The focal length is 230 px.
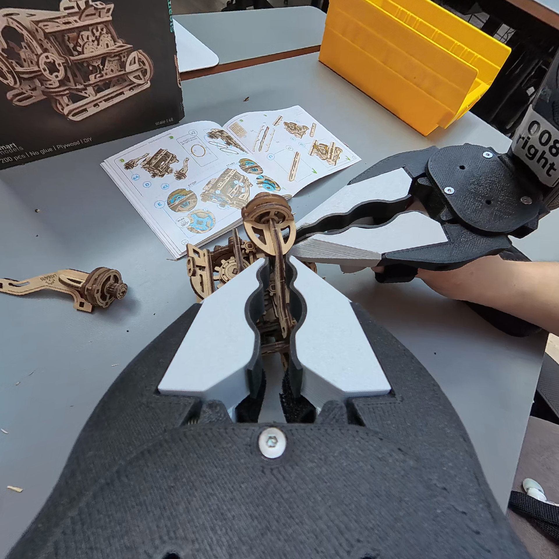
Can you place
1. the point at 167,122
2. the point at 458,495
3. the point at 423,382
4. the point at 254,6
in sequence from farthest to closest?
the point at 254,6 → the point at 167,122 → the point at 423,382 → the point at 458,495

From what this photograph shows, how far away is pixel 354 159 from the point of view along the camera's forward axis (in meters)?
0.347

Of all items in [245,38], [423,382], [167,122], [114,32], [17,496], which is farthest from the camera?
[245,38]

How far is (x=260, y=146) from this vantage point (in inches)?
11.94

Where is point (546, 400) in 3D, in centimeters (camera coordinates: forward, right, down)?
(37.3, 42.4, 19.2)

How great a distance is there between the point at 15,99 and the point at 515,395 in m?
0.521

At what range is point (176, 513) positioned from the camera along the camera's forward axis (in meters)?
0.041

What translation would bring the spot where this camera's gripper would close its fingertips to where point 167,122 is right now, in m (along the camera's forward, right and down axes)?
(0.135, -0.137, -0.179)

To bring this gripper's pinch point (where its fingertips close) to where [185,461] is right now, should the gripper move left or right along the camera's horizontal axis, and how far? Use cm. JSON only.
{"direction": "left", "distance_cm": 1.8}

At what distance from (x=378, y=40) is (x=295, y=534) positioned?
57.6cm

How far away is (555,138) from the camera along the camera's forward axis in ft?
0.399

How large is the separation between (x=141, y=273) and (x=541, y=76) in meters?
2.344

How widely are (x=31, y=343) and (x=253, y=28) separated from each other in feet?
2.080

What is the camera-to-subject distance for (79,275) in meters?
0.175

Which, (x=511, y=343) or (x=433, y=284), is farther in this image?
(x=511, y=343)

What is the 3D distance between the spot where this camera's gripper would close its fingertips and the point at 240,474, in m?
0.119

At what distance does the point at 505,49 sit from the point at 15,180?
0.765 m

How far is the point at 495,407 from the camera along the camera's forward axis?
22.3 centimetres

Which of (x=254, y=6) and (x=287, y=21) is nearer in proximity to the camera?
(x=287, y=21)

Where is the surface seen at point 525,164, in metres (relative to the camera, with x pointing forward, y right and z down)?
(0.146, 0.153, -0.072)

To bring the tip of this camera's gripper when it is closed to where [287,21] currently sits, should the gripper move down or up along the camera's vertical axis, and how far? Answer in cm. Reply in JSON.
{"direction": "up", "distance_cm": 56.1}

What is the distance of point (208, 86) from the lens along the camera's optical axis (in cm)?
34.9

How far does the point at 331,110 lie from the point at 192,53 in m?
0.240

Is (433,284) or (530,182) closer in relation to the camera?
(530,182)

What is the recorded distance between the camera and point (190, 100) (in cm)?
32.4

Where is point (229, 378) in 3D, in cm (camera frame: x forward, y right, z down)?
(6.7, -1.4, 2.8)

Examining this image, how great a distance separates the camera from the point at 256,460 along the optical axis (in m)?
0.048
